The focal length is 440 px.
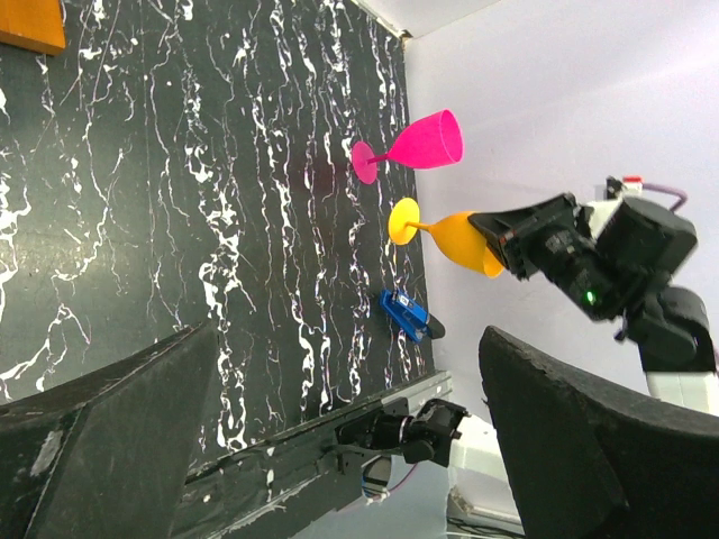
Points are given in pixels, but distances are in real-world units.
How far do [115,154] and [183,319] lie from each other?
0.176 meters

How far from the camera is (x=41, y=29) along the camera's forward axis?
0.358 meters

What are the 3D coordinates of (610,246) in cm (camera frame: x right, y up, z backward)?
(24.4, 2.4, -41.1)

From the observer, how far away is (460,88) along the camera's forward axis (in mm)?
923

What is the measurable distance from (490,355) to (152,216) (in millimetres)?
402

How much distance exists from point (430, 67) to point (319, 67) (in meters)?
0.374

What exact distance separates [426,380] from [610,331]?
33.9cm

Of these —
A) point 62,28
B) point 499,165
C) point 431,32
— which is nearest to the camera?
point 62,28

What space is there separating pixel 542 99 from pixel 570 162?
0.445 ft

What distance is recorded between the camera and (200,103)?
1.655ft

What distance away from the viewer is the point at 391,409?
74.0cm

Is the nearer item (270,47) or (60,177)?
(60,177)

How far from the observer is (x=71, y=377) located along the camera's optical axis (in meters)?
0.369

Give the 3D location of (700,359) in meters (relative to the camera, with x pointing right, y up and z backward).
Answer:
(0.319, -0.080, -0.397)

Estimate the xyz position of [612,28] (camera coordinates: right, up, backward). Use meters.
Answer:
(0.453, 0.423, -0.752)

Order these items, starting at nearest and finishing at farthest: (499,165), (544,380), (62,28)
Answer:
1. (544,380)
2. (62,28)
3. (499,165)

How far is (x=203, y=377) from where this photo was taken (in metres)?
0.136

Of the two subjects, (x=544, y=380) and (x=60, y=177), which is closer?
(x=544, y=380)

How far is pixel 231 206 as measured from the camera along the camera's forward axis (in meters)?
0.526

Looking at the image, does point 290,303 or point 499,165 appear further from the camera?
point 499,165

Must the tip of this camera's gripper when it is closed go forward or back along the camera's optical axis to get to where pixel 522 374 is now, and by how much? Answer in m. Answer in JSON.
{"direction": "back", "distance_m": 0.041}

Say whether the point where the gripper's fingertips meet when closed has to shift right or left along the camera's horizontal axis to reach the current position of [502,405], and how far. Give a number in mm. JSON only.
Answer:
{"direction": "right", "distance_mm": 44}

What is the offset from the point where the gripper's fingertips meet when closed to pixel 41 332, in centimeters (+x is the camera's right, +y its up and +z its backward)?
(-25.1, -3.0, -20.5)

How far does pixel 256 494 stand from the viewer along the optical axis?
0.512 m

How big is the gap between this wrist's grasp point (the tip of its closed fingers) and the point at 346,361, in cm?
53.9

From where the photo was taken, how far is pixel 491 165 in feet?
2.884

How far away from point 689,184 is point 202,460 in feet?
2.608
